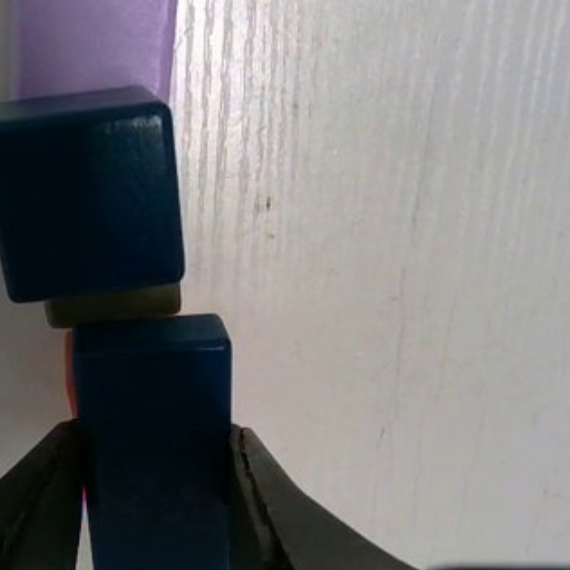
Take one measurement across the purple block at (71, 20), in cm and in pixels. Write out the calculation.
Actual span ≈ 2.9 cm
Edge pixels: (13, 19), (174, 23)
Apparent span = sqrt((174 - 13)^2 + (23 - 19)^2) = 161 px
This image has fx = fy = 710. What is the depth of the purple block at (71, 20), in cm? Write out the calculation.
Distance from the camera = focal length * actual span / apparent span = 710 * 2.9 / 161 = 12.8 cm
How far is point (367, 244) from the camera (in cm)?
18.6
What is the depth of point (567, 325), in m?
0.208
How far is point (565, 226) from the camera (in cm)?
19.4
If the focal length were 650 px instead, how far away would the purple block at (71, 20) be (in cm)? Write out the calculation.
Distance from the camera = focal length * actual span / apparent span = 650 * 2.9 / 161 = 11.7 cm
